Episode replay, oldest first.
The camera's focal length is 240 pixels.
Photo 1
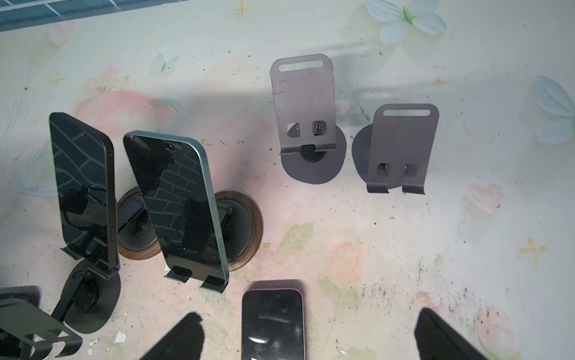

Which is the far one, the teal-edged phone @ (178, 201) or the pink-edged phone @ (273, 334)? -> pink-edged phone
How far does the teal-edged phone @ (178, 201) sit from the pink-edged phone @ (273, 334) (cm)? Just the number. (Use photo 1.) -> 16.8
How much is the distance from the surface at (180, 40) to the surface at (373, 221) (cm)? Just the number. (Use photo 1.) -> 39.9
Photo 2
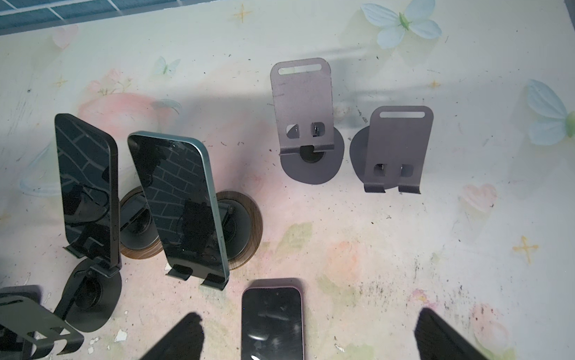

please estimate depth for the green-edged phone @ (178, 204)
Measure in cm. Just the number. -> 22.3
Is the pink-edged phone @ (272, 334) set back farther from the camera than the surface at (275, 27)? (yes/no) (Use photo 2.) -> No
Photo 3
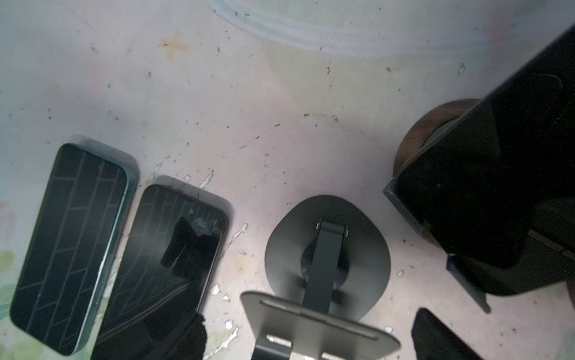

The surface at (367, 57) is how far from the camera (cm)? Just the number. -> 16.9
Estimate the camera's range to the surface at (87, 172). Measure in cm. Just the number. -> 20.1
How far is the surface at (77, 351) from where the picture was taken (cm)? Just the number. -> 19.7
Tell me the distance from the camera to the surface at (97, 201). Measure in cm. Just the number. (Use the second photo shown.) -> 25.5
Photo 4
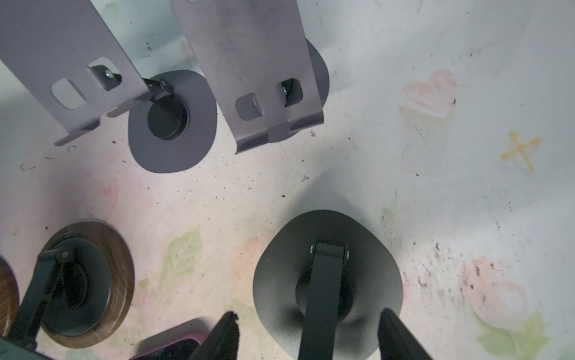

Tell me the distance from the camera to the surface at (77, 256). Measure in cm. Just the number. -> 20.3
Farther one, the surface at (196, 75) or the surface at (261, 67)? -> surface at (196, 75)
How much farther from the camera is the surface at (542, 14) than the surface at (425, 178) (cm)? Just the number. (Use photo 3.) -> 4.6
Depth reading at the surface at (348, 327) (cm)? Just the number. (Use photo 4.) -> 13.1
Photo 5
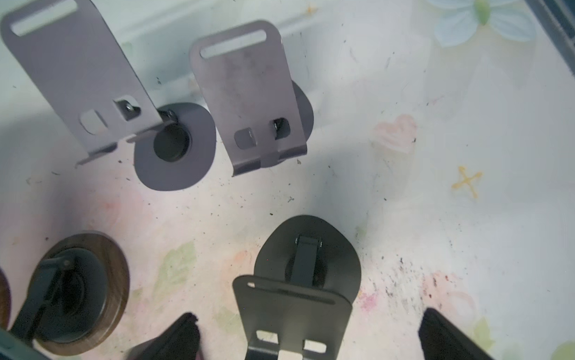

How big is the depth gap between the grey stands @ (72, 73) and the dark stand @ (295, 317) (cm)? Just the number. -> 3.9
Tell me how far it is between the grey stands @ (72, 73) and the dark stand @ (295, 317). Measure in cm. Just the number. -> 19.2
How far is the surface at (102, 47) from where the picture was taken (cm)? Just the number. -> 15.6
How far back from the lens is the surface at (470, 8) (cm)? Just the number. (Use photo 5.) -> 21.5
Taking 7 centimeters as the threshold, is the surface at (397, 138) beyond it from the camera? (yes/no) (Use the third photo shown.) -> Yes
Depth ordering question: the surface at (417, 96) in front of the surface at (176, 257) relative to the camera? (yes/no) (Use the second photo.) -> No
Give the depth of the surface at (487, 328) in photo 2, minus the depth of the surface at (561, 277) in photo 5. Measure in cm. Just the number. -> 7.0
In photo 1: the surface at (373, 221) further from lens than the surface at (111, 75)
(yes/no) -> No
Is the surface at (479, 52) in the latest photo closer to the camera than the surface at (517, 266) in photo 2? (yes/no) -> Yes
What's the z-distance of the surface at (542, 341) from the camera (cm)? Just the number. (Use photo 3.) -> 13.2
